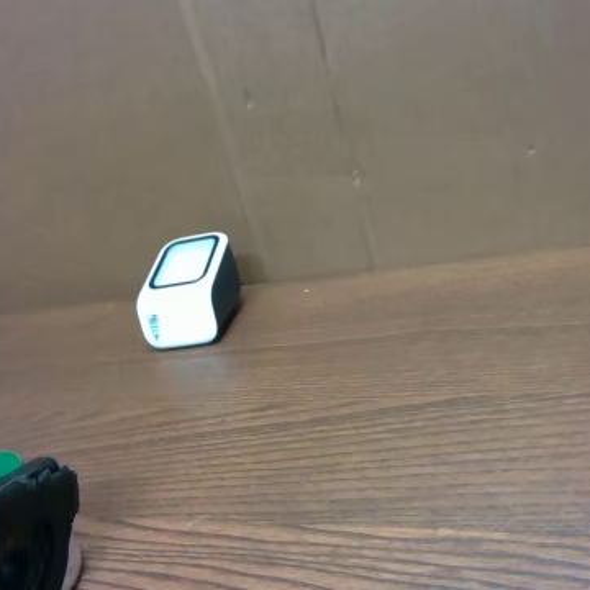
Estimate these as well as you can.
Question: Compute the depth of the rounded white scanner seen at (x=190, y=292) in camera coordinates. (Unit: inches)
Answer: approximately 22.2 in

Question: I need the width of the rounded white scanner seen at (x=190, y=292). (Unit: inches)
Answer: approximately 4.7 in

